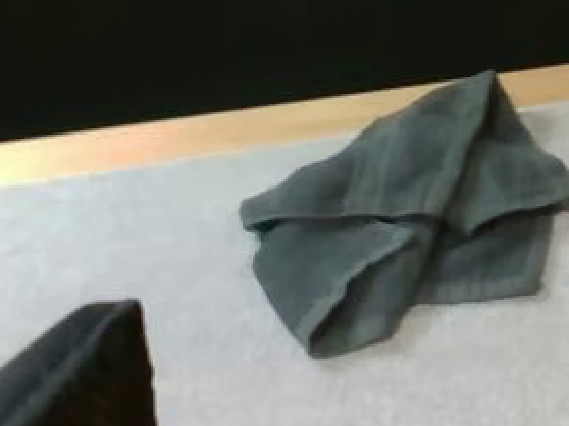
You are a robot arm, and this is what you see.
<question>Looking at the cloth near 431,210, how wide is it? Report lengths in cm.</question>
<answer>19.2 centimeters</answer>
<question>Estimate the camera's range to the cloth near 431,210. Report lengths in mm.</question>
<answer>Estimated at 712 millimeters.</answer>
